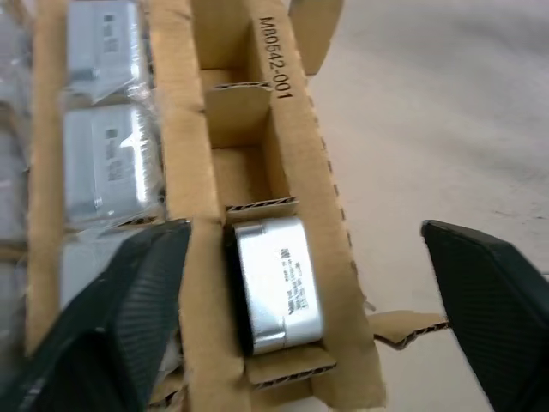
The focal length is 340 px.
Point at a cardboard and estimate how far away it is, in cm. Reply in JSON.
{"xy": [244, 149], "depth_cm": 15.2}
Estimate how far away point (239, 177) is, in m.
0.148
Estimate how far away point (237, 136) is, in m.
0.146
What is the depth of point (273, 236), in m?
0.104
